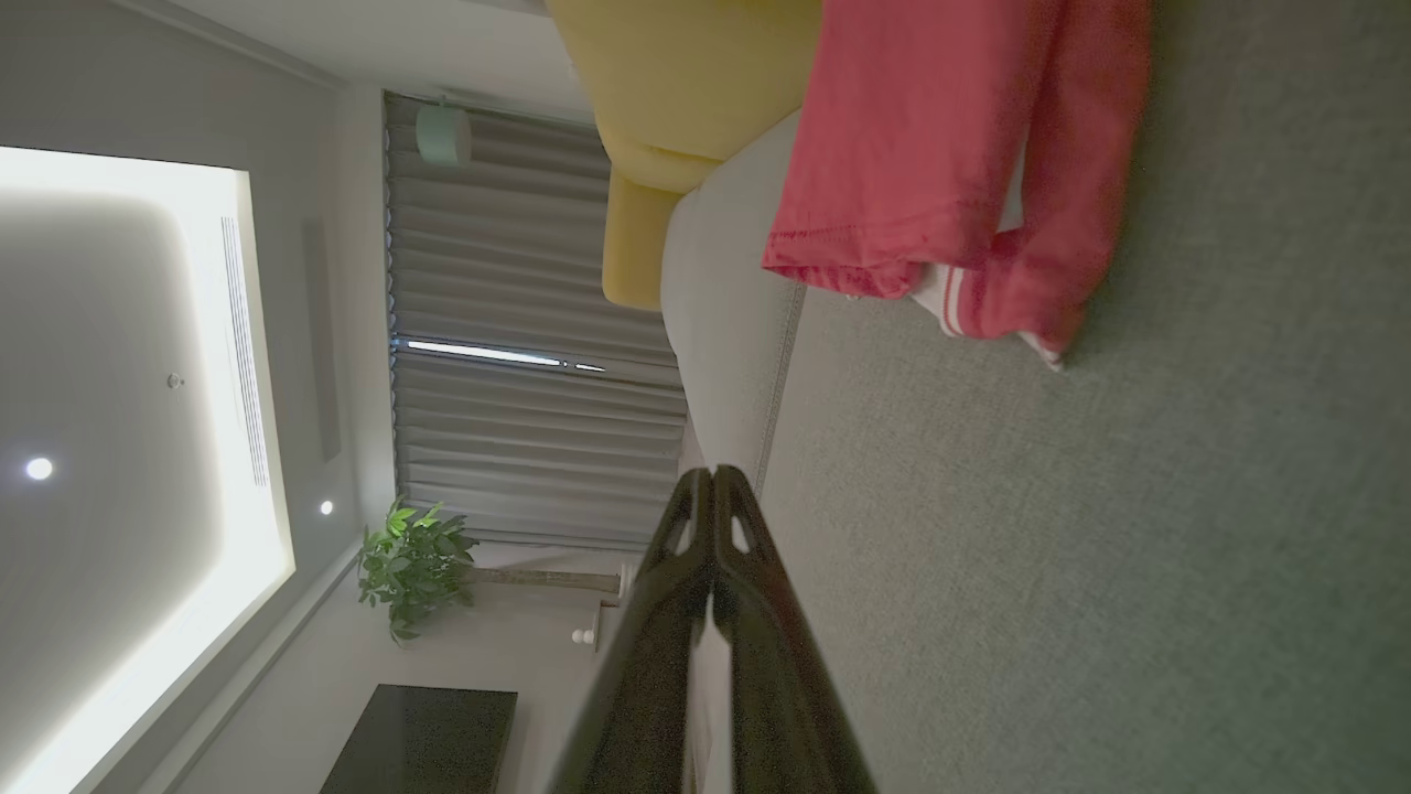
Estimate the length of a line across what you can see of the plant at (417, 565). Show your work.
Physical size ≈ 73.6 cm
Opposite edges: (372, 606), (462, 525)
Apparent size = √((462 − 372)² + (606 − 525)²) = 121 px
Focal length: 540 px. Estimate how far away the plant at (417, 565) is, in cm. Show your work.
Depth = focal length × physical size / apparent size = 540 × 73.6 / 121 = 328.5 cm
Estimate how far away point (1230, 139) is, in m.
0.111
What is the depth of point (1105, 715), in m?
0.127
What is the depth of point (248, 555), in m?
2.978
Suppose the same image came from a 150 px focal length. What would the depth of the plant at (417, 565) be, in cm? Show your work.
Depth = focal length × physical size / apparent size = 150 × 73.6 / 121 = 91.2 cm
